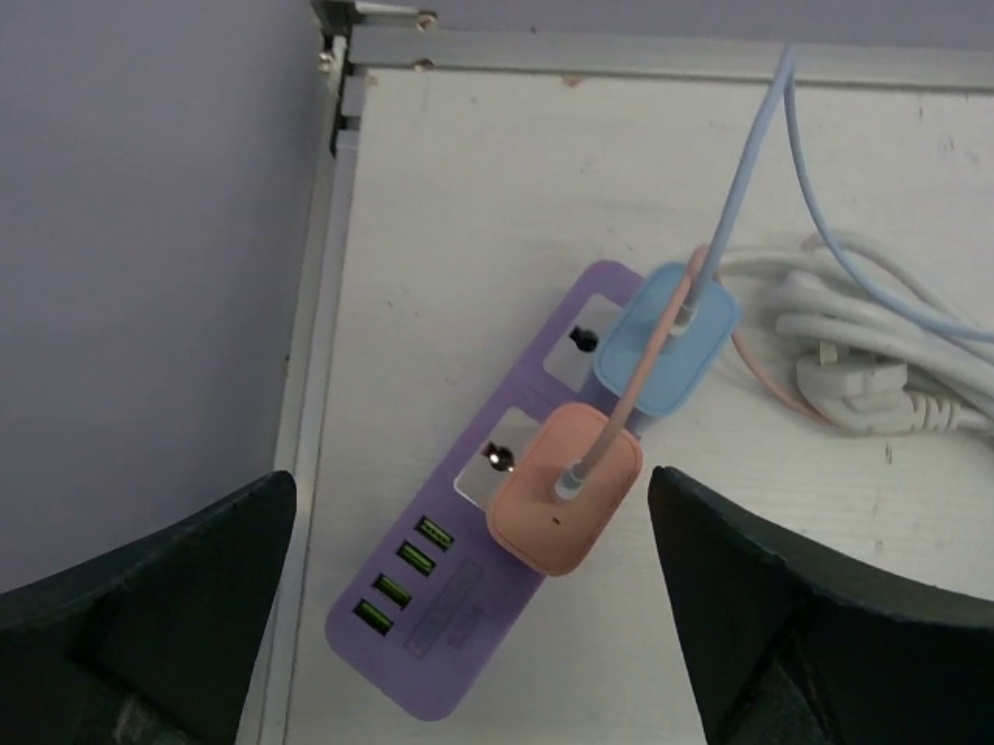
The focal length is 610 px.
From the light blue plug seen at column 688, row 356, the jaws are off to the left as seen in the photo.
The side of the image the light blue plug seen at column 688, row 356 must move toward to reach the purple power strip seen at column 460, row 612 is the left.
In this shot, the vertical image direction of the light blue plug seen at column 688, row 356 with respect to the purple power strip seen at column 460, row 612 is up.
